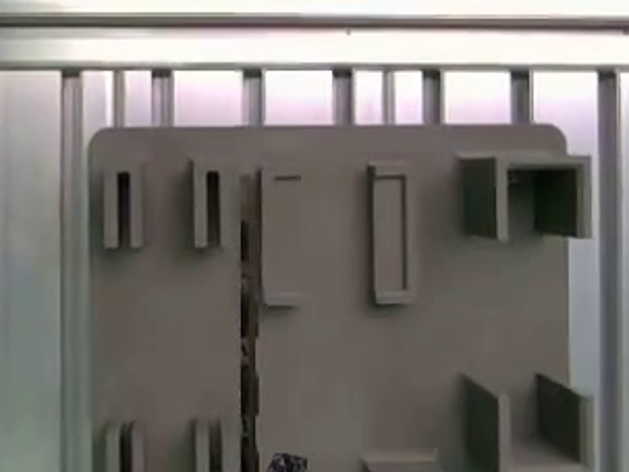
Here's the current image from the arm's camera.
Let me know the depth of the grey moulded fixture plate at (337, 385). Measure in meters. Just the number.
0.365
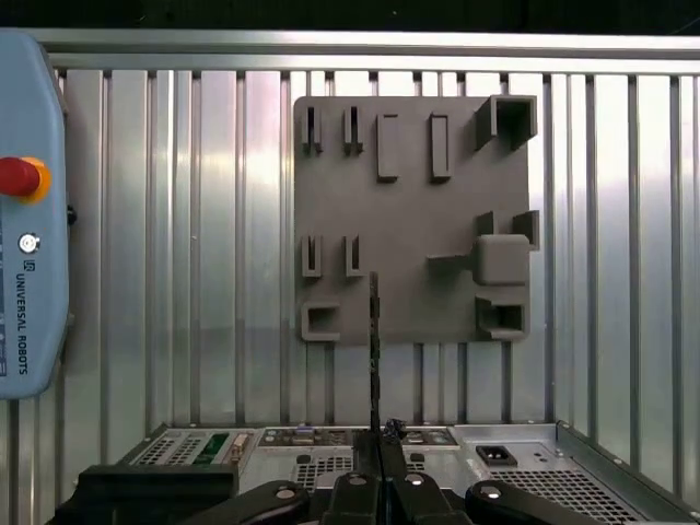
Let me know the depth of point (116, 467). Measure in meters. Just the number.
0.257
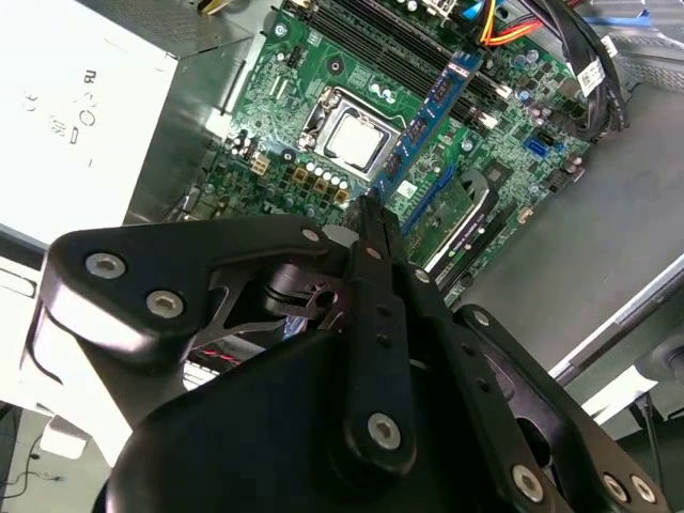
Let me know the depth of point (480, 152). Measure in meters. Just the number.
0.323
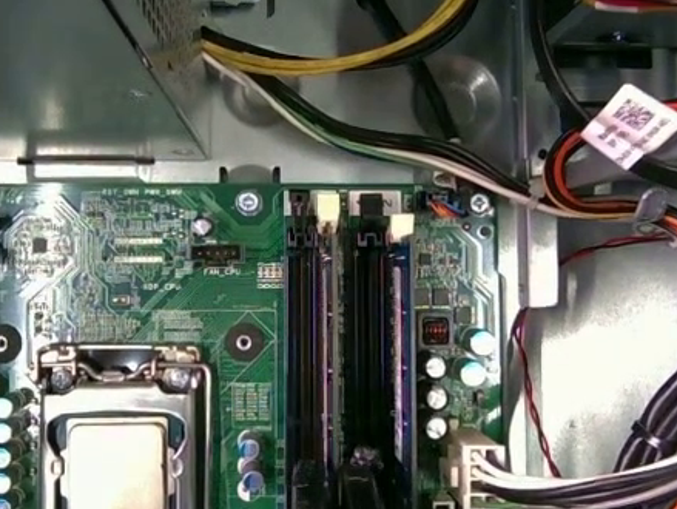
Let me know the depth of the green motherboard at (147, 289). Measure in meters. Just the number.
0.187
